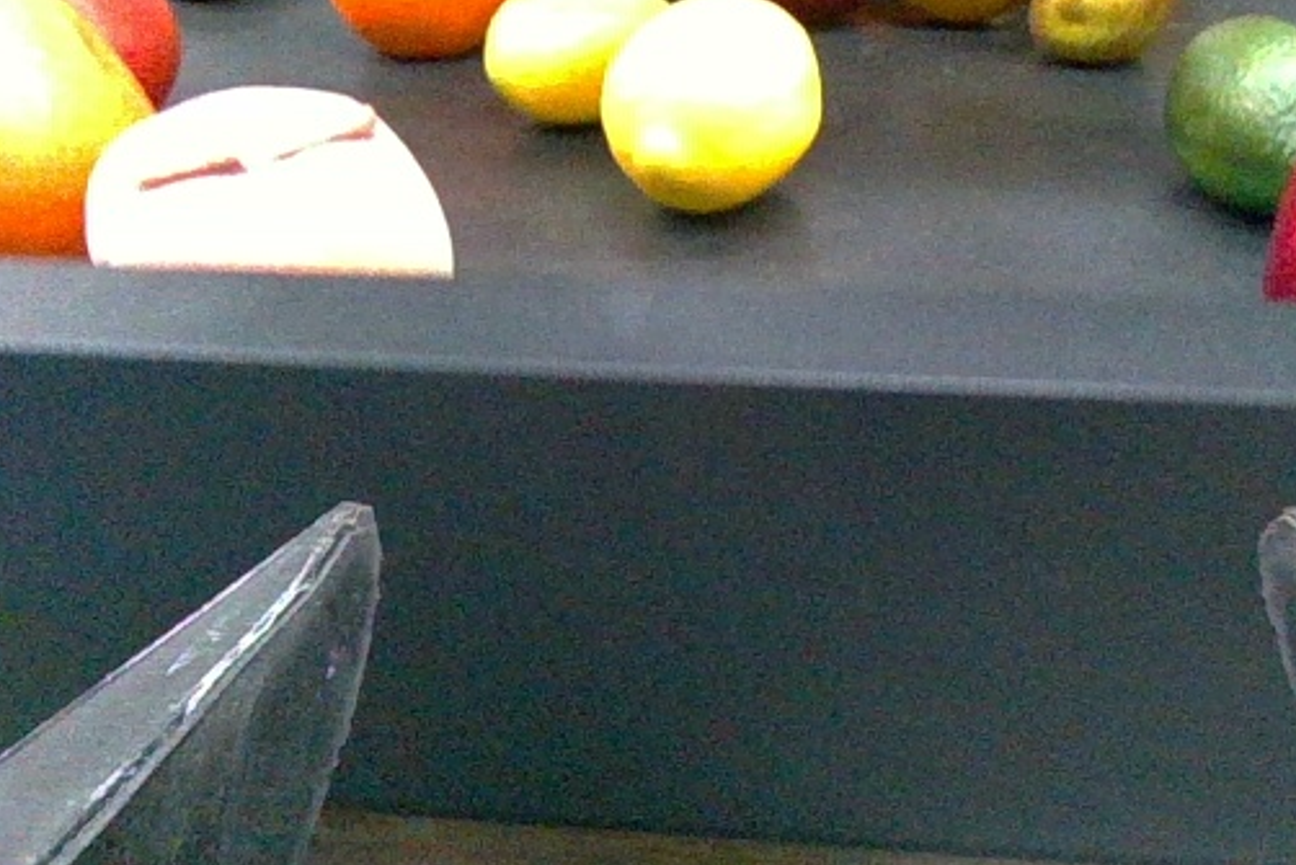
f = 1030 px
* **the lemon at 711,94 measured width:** 3.1 inches.
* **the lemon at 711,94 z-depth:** 12.7 inches.
